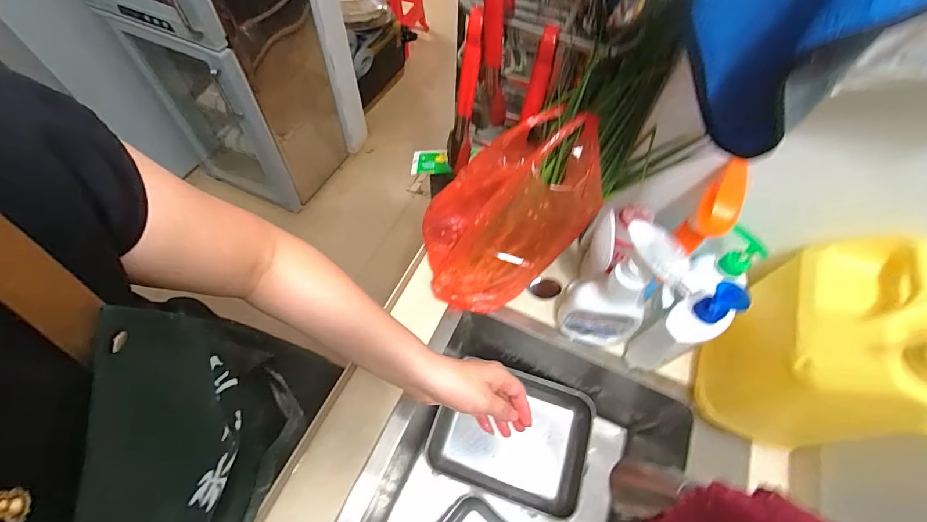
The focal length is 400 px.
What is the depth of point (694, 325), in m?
0.47
